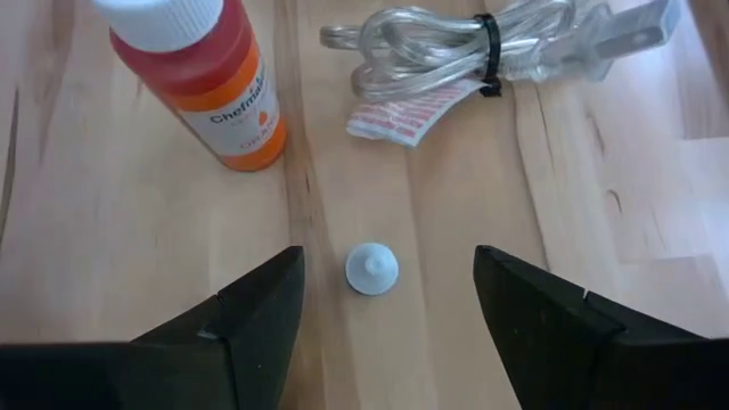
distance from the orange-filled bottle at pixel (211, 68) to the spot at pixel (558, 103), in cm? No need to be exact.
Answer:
16 centimeters
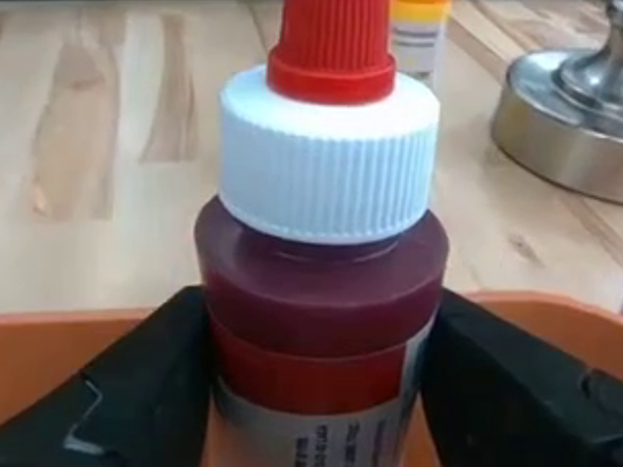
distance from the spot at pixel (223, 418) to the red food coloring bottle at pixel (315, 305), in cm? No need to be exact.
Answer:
3 centimeters
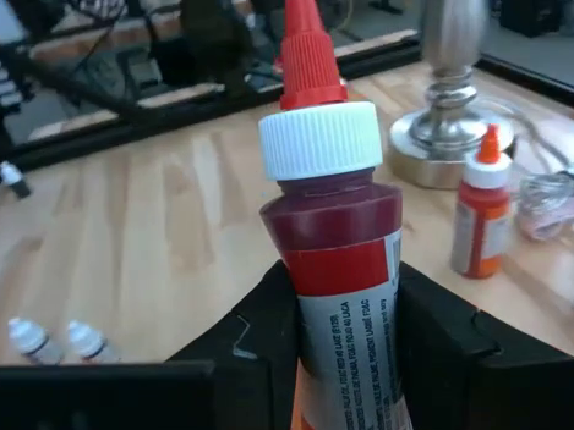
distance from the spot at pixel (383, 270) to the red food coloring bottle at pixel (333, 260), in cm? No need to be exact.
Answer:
1 centimeter
